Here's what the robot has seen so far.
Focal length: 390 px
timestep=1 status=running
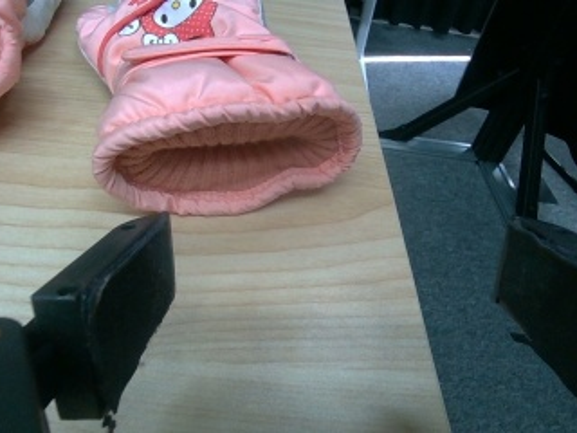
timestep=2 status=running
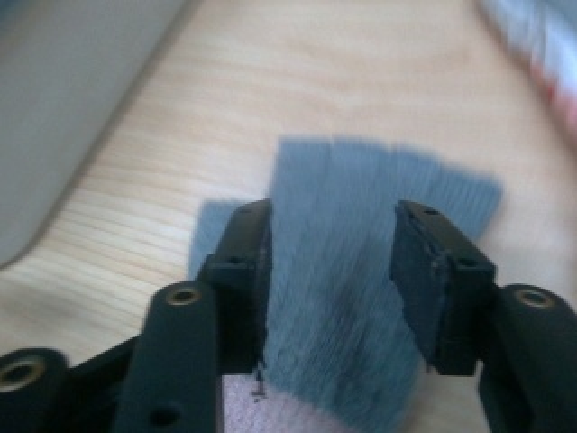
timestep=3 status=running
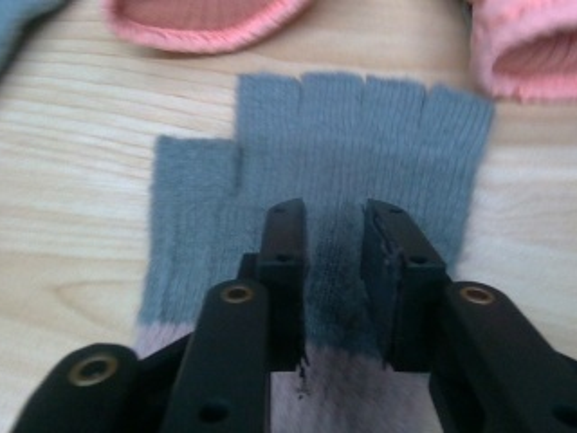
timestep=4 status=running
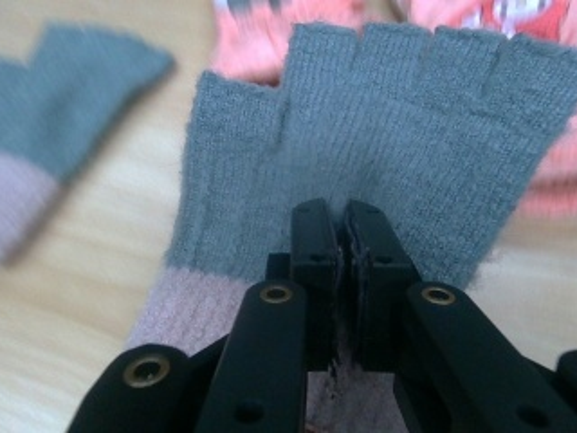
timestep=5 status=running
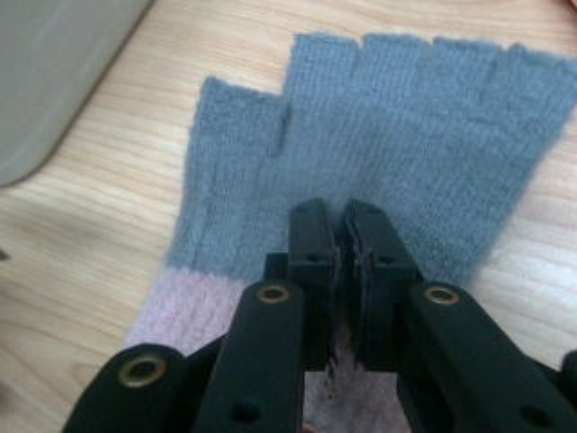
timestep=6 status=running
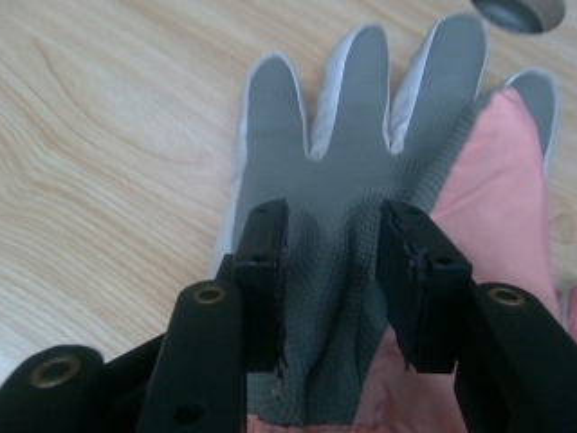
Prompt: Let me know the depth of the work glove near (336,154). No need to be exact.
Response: 0.14 metres

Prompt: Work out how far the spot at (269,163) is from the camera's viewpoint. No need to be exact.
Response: 0.12 metres

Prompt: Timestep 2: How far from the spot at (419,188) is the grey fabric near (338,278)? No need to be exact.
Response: 0.05 metres

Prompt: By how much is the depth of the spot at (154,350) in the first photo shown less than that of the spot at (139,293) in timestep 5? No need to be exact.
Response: 0.04 metres

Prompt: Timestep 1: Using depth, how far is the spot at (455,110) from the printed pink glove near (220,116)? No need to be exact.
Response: 1.21 metres

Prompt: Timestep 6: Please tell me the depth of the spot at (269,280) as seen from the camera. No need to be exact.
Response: 0.07 metres

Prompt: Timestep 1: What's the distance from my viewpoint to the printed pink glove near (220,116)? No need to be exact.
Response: 0.12 metres

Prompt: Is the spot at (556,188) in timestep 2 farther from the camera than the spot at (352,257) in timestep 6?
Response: yep

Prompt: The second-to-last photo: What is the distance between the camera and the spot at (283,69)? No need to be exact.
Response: 0.19 metres

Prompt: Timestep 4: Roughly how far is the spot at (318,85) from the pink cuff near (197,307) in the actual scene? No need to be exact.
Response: 0.08 metres

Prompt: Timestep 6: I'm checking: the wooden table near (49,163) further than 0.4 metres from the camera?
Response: nope

